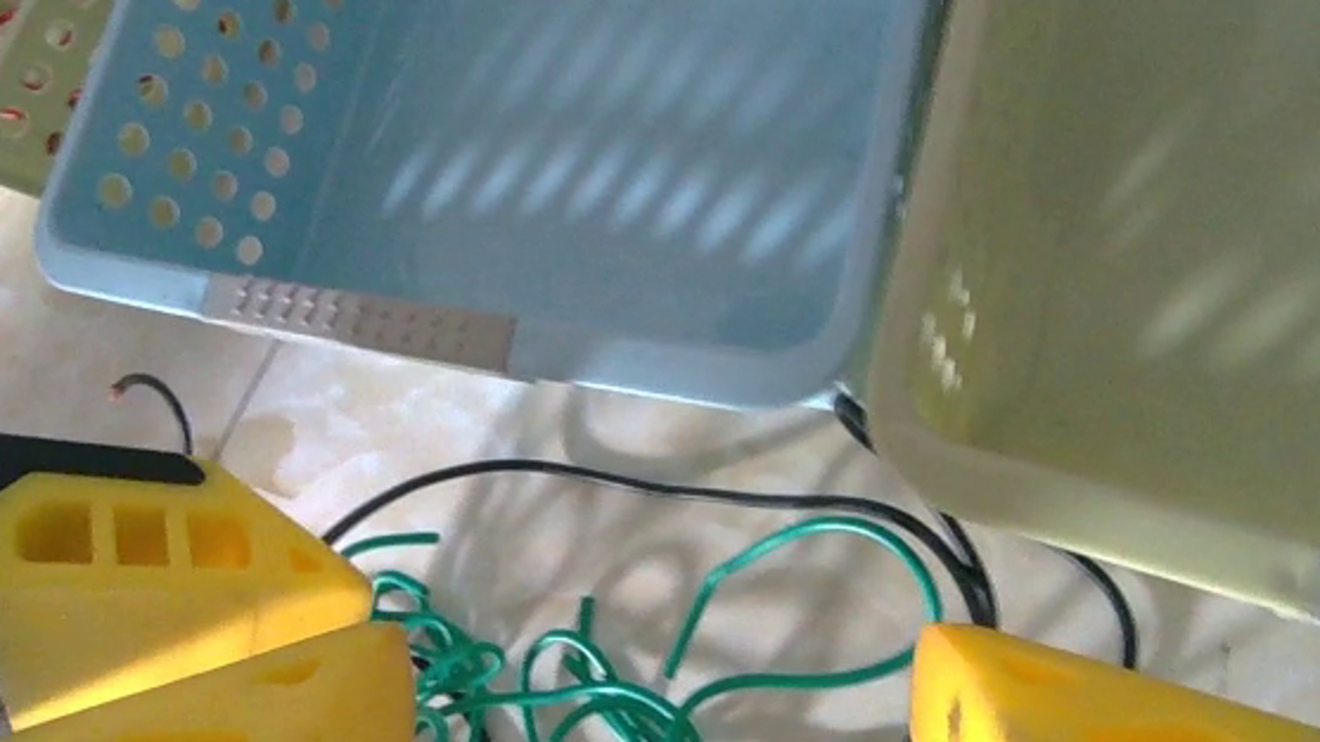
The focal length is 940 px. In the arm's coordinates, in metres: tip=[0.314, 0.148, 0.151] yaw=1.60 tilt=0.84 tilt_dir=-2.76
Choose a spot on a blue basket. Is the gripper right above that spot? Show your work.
Blue basket: at (510, 65)
Spot straight below the gripper: (873, 649)
Offset right in the picture ≈ -0.100 m
Offset up in the picture ≈ 0.176 m
Picture right, in the arm's axes = (cos(yaw), sin(yaw)) = (cos(1.60), sin(1.60)) = (-0.029, 1.000)
Picture up, in the arm's axes = (-sin(yaw), cos(yaw)) = (-1.000, -0.029)
Move = offset right * picture right + offset up * picture up = -0.100 * (-0.029, 1.000) + 0.176 * (-1.000, -0.029) = (-0.173, -0.105) m
Goal = tip + move = (0.314, 0.148) + (-0.173, -0.105) = (0.141, 0.043) m
Distance to move = sqrt((-0.173)^2 + (-0.105)^2) = 0.202 m
Lined up (within 0.02 m)? 0.202 >= 0.02, so no
